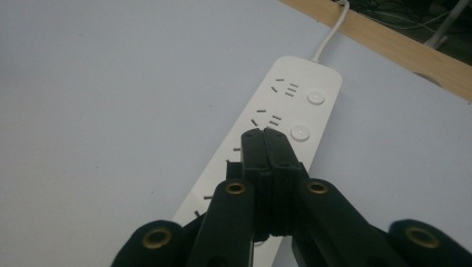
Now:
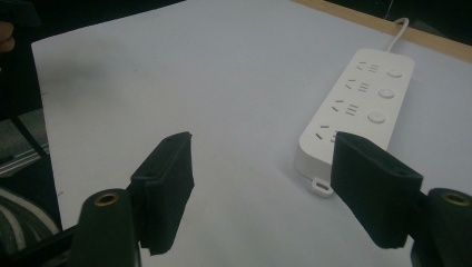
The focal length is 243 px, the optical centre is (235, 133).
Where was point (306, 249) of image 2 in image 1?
out of view
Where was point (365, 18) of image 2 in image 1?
out of view
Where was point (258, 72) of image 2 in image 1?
[158, 85]
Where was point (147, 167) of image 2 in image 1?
on the gripper
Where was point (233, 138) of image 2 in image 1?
[102, 200]
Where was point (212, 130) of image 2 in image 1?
[75, 187]
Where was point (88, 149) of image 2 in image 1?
out of view
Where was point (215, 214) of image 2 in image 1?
out of view
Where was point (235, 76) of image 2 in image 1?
[126, 91]
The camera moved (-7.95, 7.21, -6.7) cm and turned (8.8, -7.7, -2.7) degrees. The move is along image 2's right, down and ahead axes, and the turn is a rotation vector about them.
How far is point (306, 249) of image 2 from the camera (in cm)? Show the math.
In image 1: out of view, so can't triangulate
Estimated depth: about 17.7 cm
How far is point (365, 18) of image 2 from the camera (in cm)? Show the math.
In image 1: out of view, so can't triangulate
Estimated depth: about 47.3 cm
